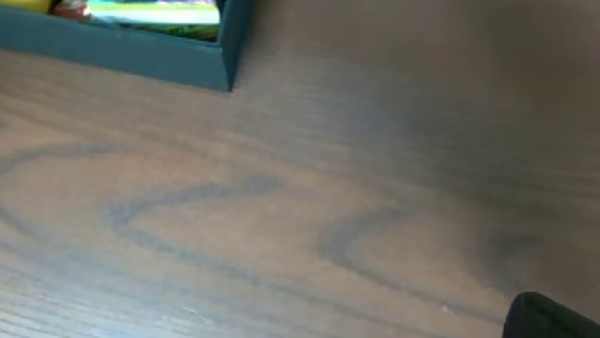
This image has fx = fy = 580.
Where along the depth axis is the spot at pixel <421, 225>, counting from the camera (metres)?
around 0.382 m

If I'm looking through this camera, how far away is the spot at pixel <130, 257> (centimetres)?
around 36.4 cm

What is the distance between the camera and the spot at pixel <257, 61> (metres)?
around 0.395 m

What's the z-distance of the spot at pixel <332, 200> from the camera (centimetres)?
around 38.1 cm

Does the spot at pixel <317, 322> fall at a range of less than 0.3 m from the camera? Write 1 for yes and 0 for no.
0

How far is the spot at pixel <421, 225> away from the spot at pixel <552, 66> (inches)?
around 5.6 in

